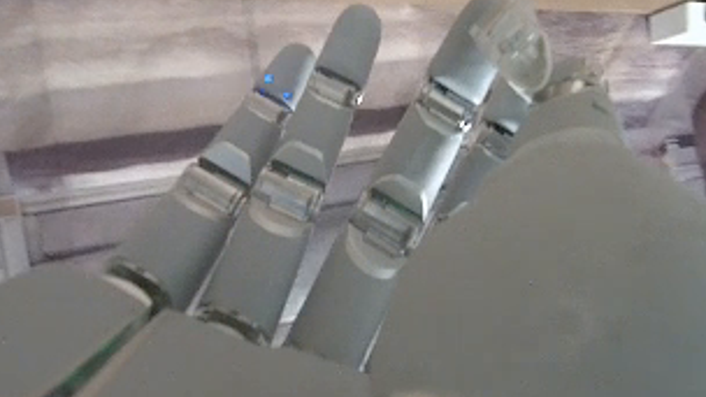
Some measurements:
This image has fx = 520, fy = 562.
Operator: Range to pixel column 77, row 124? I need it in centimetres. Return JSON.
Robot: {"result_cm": 59.5}
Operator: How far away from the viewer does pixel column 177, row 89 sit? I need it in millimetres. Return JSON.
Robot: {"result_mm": 632}
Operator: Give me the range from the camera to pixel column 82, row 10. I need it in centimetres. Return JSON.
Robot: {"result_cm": 60.3}
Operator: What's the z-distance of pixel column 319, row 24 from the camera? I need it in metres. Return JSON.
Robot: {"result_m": 0.695}
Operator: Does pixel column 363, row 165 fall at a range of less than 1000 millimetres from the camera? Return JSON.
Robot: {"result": true}
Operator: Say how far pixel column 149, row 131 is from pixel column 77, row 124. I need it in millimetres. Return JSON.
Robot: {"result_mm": 78}
